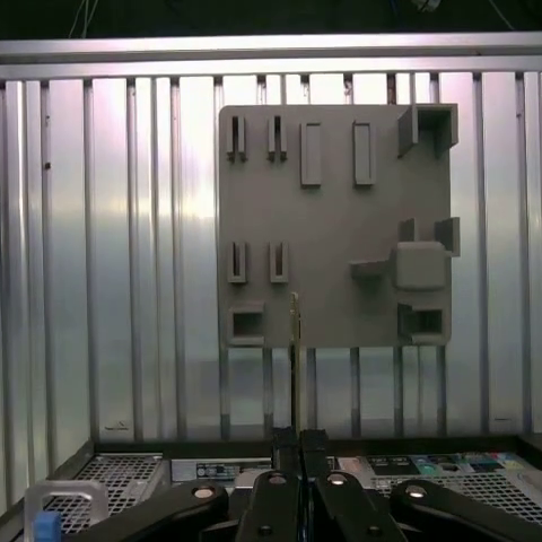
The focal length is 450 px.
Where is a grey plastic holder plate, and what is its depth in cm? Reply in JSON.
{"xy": [334, 191], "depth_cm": 40.1}
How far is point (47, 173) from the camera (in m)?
0.41
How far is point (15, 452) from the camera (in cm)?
40.2
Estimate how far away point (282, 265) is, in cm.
37.7
